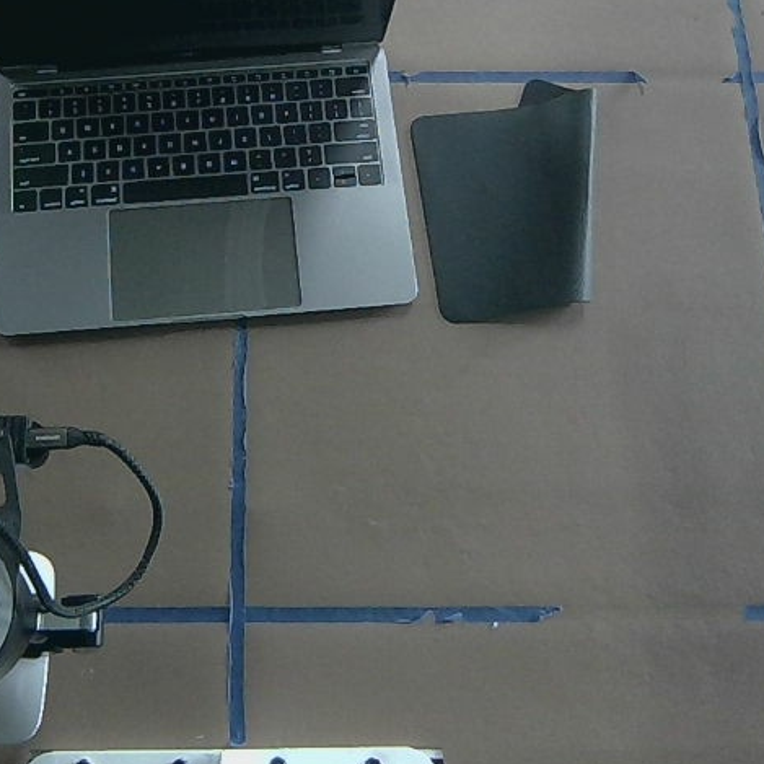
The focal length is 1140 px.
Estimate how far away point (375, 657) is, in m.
0.747
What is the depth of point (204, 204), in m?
0.853
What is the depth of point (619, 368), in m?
0.821
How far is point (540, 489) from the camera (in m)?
0.789
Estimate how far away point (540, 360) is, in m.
0.820
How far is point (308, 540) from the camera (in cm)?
77.4
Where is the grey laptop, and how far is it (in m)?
(235, 80), 0.888 m
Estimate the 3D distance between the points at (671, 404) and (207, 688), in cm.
37.6
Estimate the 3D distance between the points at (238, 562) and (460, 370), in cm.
20.6
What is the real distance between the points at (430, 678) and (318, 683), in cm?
7.3
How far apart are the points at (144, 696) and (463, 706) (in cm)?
20.7
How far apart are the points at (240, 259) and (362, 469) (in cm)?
17.3
